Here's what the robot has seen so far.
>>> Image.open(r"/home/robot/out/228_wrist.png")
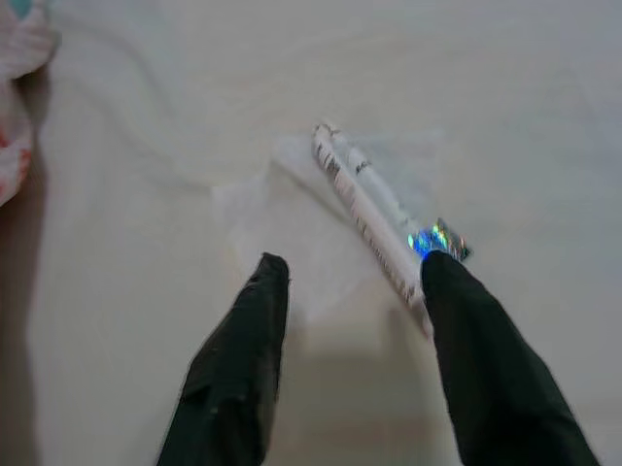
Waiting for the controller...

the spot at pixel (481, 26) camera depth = 267 mm
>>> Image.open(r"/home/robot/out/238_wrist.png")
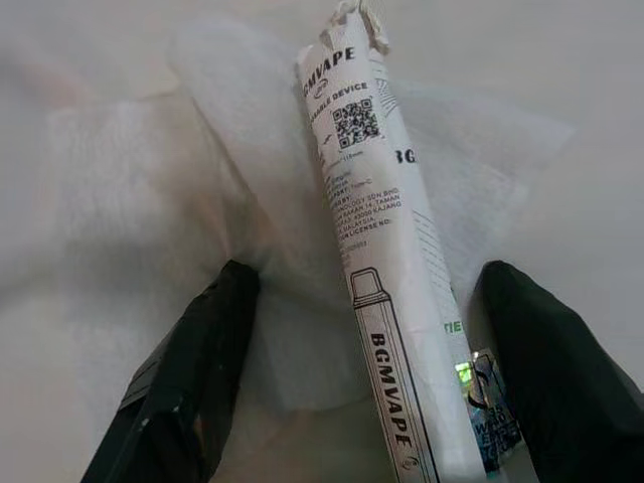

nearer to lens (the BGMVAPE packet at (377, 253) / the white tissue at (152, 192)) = the BGMVAPE packet
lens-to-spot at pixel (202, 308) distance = 79 mm
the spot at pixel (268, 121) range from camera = 103 mm
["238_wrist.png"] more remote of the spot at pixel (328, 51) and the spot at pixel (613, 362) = the spot at pixel (328, 51)
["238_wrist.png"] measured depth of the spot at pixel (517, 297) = 81 mm
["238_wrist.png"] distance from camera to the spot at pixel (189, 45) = 103 mm
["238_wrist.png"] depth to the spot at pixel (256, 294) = 96 mm
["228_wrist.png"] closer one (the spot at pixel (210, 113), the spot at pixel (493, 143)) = the spot at pixel (493, 143)
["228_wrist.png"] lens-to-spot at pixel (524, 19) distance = 260 mm
